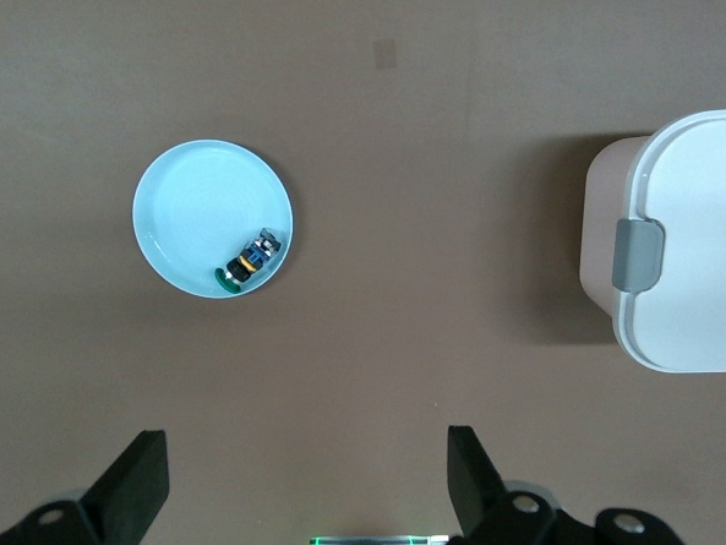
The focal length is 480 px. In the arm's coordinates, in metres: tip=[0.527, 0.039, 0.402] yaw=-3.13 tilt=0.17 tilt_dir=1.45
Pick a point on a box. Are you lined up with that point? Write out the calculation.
Box: pixel (680, 252)
Going straight down, the gripper lands at: (339, 219)
Offset right in the image ≈ 0.298 m
Offset up in the image ≈ -0.003 m
Image right, in the arm's axes = (cos(yaw), sin(yaw)) = (cos(-3.13), sin(-3.13)) = (-1.000, -0.012)
Image up, in the arm's axes = (-sin(yaw), cos(yaw)) = (0.012, -1.000)
Move = offset right * image right + offset up * image up = 0.298 * (-1.000, -0.012) + (-0.003) * (0.012, -1.000) = (-0.298, -0.001) m
Goal = tip + move = (0.527, 0.039) + (-0.298, -0.001) = (0.229, 0.038) m
Distance to move = sqrt((-0.298)^2 + (-0.001)^2) = 0.298 m
Lined up (within 0.02 m)? 0.298 >= 0.02, so no
